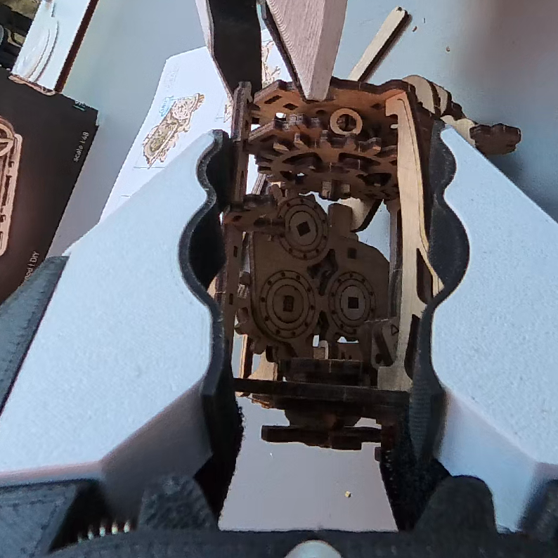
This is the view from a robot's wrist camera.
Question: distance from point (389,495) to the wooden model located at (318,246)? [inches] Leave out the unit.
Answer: 2.4

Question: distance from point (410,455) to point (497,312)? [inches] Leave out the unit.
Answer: 2.0

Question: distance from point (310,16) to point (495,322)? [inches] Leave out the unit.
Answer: 3.3

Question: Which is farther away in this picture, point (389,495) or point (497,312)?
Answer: point (389,495)

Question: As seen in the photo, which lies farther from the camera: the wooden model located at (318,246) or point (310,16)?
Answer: wooden model located at (318,246)

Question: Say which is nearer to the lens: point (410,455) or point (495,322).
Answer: point (495,322)

